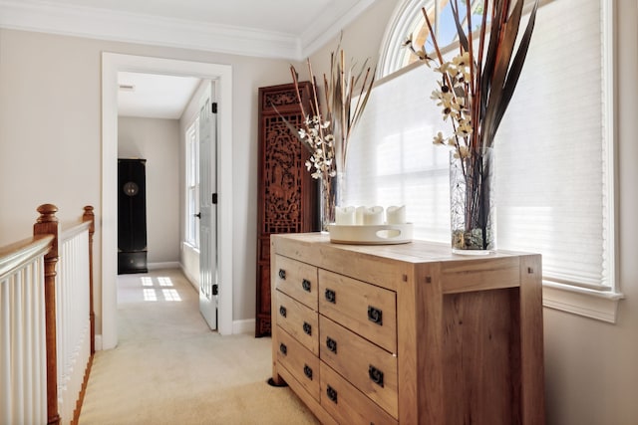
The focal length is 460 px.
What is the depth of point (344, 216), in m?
2.160
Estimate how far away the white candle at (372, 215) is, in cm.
203.3
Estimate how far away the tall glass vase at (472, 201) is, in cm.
163.4
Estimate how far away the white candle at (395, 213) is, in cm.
210.0
